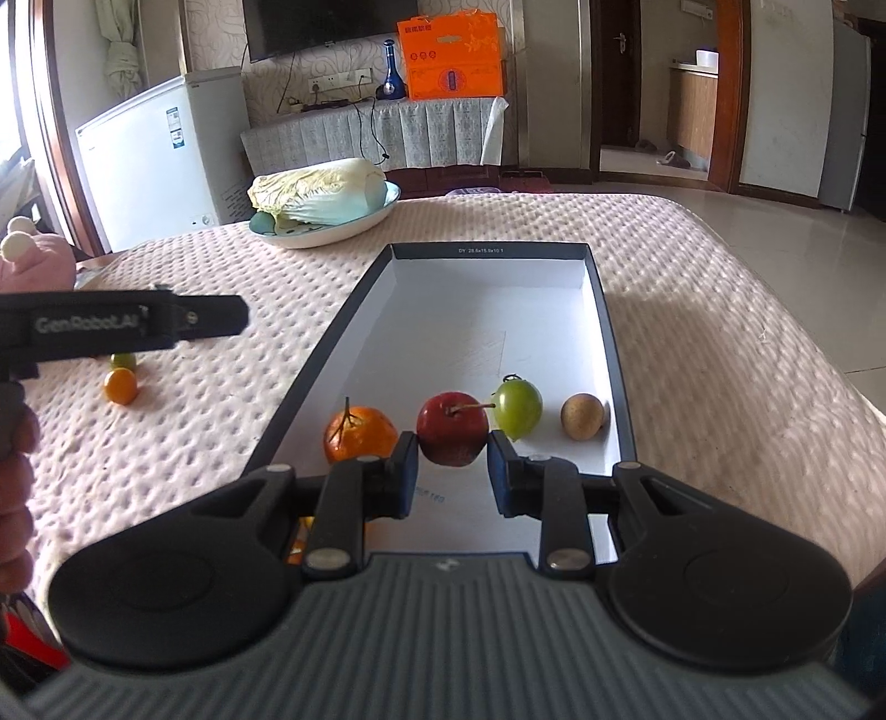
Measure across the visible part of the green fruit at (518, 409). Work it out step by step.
Real size ≈ 2.8 cm
Edge pixels: (498, 388), (535, 426)
Size in the image = √((535 - 498)² + (426 - 388)²) = 53 px
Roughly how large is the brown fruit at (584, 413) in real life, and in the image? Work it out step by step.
Real size ≈ 2.5 cm
Edge pixels: (567, 435), (597, 398)
Size in the image = √((597 - 567)² + (435 - 398)²) = 48 px
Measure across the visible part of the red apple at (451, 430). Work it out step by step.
Real size ≈ 2.6 cm
Edge pixels: (444, 465), (460, 392)
Size in the image = √((460 - 444)² + (465 - 392)²) = 75 px
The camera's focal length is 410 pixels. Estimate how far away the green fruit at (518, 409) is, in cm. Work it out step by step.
Depth = focal length · real size / size in the image = 410 · 2.8 / 53 = 21.7 cm
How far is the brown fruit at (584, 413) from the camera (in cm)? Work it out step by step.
Depth = focal length · real size / size in the image = 410 · 2.5 / 48 = 21.4 cm
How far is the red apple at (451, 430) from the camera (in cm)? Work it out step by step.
Depth = focal length · real size / size in the image = 410 · 2.6 / 75 = 14.2 cm
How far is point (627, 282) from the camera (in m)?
0.35
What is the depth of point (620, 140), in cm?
287.0
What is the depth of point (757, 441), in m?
0.19
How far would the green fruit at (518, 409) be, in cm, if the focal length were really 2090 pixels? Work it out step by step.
Depth = focal length · real size / size in the image = 2090 · 2.8 / 53 = 110.4 cm
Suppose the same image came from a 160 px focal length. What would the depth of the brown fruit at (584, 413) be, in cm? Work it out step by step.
Depth = focal length · real size / size in the image = 160 · 2.5 / 48 = 8.3 cm
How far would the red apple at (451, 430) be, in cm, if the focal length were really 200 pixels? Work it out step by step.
Depth = focal length · real size / size in the image = 200 · 2.6 / 75 = 6.9 cm
